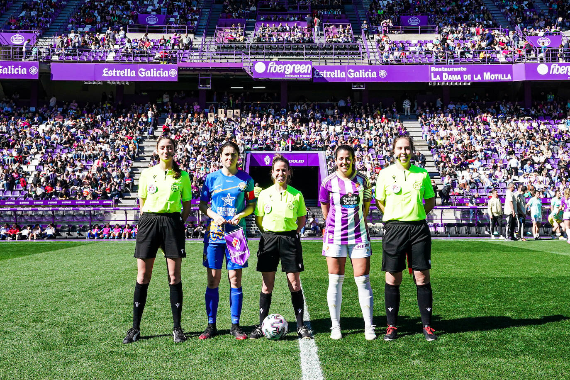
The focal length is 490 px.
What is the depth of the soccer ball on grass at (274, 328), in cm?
512.5
